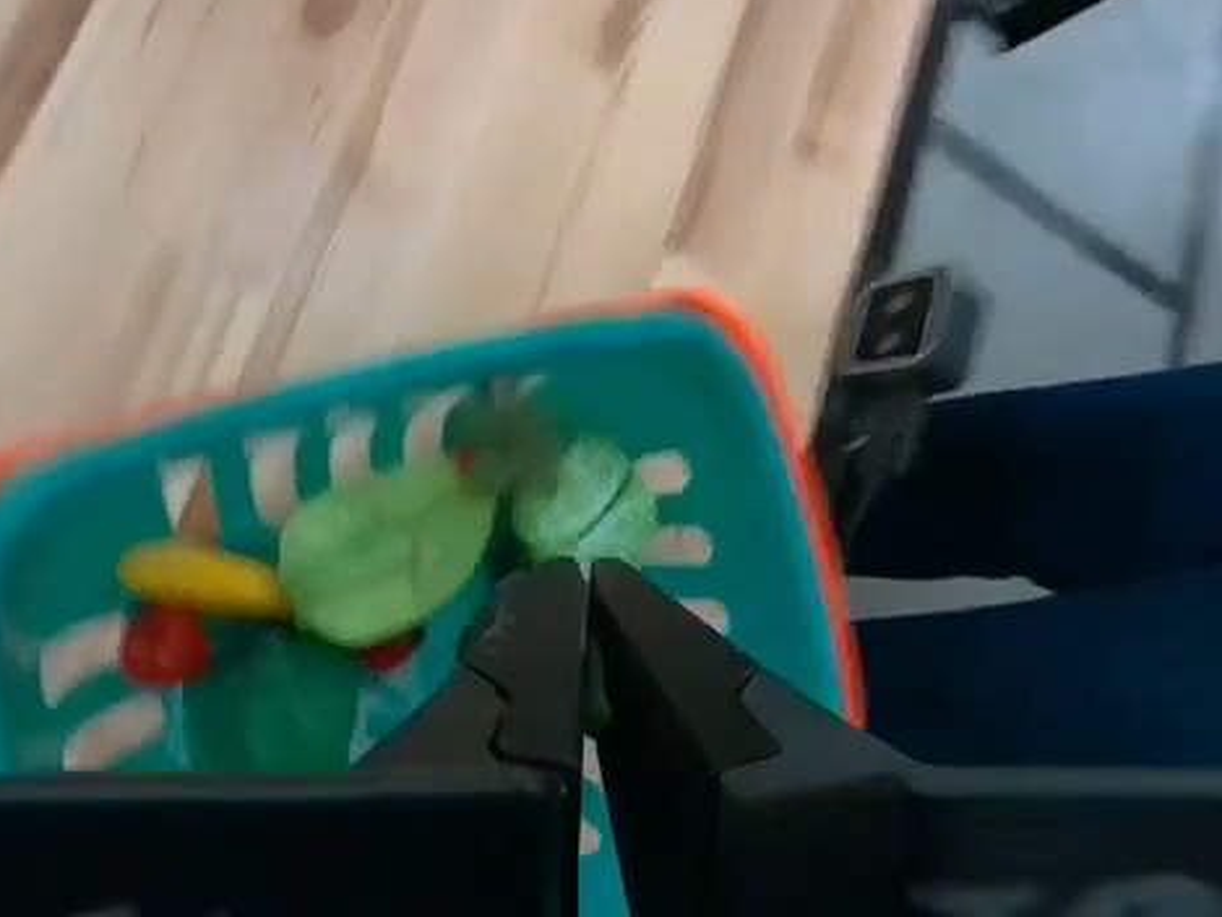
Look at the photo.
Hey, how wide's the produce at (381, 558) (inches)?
2.0 inches

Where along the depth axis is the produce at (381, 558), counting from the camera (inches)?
10.1 inches

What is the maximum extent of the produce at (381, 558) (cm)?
7.0 centimeters

